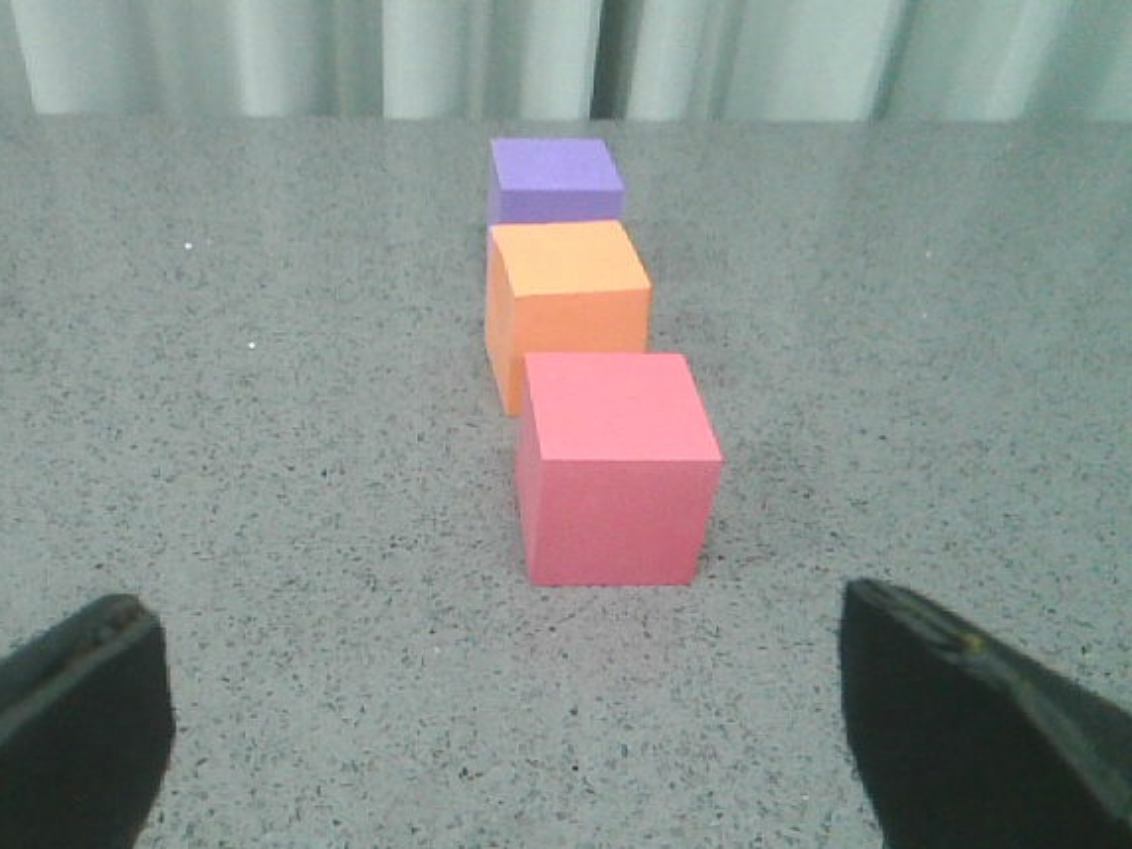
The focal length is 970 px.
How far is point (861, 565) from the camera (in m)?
0.366
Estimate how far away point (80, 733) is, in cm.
8.1
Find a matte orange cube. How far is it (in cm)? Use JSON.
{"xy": [566, 282], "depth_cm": 39.7}
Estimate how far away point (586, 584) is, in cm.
35.0
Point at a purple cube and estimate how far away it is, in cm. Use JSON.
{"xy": [545, 179], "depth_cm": 47.8}
